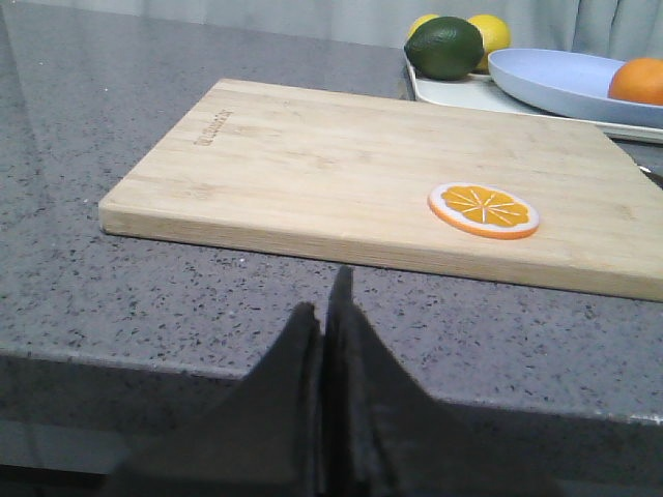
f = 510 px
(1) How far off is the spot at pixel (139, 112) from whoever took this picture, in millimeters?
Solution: approximately 400 millimeters
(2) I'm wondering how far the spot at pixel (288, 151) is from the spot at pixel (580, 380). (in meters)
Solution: approximately 0.205 meters
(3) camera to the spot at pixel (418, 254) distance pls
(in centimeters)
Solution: approximately 24.5 centimeters
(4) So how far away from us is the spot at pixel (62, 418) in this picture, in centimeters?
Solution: approximately 19.1 centimeters
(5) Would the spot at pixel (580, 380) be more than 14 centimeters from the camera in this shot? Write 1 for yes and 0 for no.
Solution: 1
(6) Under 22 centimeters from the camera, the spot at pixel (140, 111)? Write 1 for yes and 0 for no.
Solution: 0
